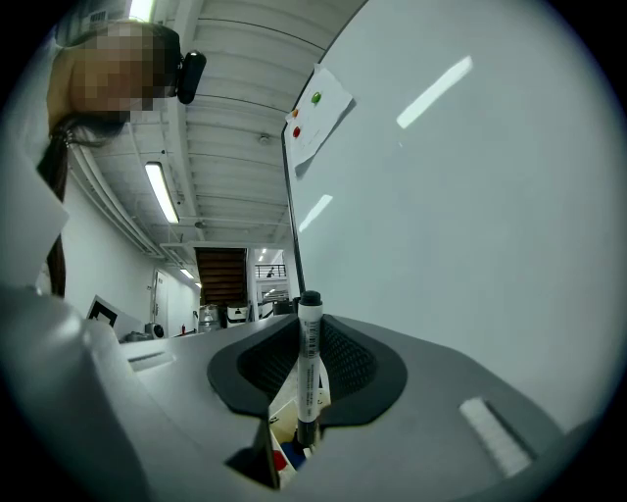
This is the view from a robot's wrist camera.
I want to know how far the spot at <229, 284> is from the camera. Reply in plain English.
3.86 m.

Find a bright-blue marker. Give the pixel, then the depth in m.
There isn't a bright-blue marker in this view.

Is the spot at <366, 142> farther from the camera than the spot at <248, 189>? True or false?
false

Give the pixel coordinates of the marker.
<310, 343>

